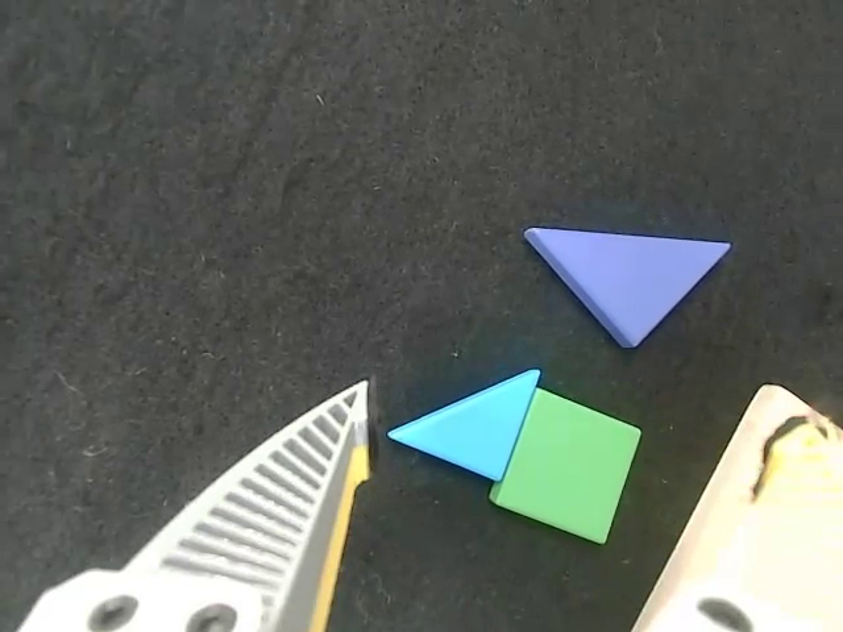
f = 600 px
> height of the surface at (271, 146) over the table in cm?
~0.0 cm
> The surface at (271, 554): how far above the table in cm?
~8.4 cm
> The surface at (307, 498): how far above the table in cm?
~7.5 cm
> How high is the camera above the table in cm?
~17.2 cm
